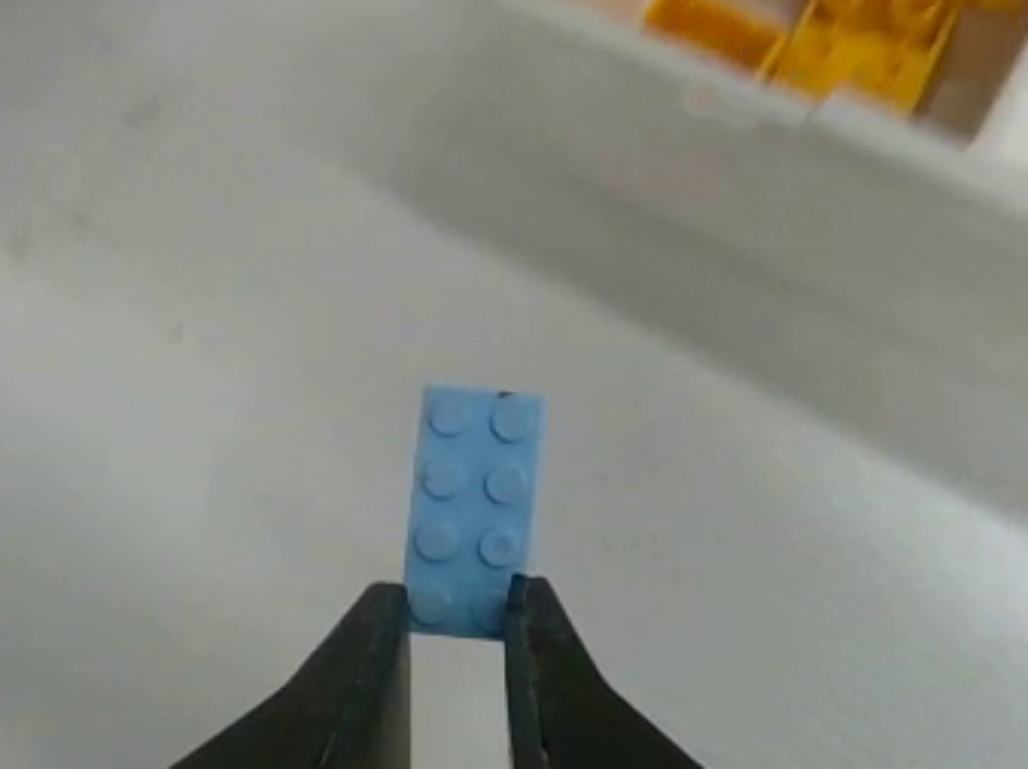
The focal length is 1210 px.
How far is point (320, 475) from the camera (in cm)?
29.0
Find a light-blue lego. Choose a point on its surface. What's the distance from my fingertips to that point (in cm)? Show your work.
Where the fingertips would meet: at (462, 608), depth ≈ 14.9 cm
Light-blue lego: at (475, 475), depth ≈ 15.1 cm
Ahead = object depth − fingertip depth = 15.1 − 14.9 = 0.2 cm
Right of the fingertips ≈ 0.2 cm
Down from the fingertips ≈ -1.6 cm
Straight-line distance = √(ahead² + right² + down²) = √(0.2² + 0.2² + (-1.6)²) = 1.6 cm
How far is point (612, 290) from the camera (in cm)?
28.5
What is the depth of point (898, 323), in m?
0.27
